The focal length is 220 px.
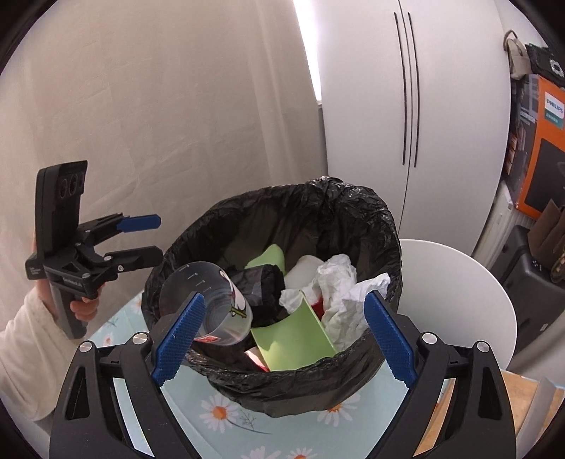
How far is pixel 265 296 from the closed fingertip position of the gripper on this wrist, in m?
0.10

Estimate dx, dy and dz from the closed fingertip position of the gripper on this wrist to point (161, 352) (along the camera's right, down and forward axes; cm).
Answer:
(-4.6, 0.8, -6.6)

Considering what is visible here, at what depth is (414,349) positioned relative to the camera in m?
0.06

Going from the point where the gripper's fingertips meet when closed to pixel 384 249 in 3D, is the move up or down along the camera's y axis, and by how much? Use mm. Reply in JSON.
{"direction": "up", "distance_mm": 22}

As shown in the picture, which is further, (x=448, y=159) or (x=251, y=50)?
(x=448, y=159)

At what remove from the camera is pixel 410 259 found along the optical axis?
1.083 ft

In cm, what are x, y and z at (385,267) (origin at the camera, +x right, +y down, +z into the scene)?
(9.3, 2.9, 17.8)

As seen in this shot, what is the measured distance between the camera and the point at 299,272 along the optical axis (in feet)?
1.01

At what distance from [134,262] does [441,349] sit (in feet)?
0.66

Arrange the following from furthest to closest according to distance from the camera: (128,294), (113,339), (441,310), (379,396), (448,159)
1. (448,159)
2. (128,294)
3. (113,339)
4. (441,310)
5. (379,396)

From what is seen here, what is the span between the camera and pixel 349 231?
249 mm

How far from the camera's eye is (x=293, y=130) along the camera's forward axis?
95.9 centimetres

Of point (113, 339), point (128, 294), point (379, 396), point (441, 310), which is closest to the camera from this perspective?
point (379, 396)

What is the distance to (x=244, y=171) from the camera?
2.711 ft

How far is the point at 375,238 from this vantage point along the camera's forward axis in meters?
0.21

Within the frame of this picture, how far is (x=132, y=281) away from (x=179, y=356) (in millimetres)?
698

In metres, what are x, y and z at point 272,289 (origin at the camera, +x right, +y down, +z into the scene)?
(-0.010, 0.060, 0.231)

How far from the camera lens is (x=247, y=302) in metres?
0.21

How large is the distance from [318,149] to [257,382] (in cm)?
123.6

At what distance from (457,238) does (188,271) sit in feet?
4.26

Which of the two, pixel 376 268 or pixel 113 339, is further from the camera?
pixel 113 339

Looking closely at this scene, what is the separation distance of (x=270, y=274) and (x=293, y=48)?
1062 mm

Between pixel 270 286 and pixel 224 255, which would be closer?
pixel 270 286

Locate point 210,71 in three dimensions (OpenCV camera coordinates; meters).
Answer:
(-0.238, -0.550, 0.553)

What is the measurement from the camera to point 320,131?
3.696 ft

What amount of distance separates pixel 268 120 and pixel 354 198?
0.76 metres

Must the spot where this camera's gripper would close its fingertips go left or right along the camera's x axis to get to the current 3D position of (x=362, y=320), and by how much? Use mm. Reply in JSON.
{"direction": "right", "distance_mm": 73}
